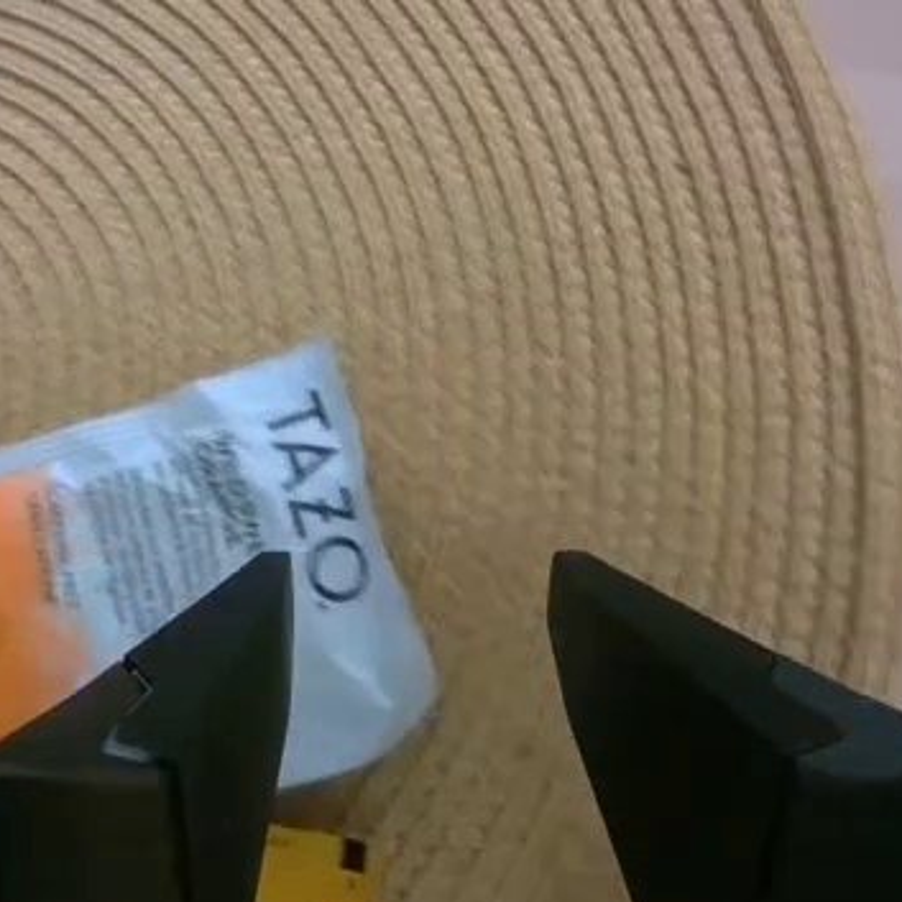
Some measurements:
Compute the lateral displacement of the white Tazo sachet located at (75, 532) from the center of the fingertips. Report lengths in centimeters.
5.8 centimeters to the left.

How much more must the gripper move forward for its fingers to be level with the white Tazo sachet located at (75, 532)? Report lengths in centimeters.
~3.1 centimeters.

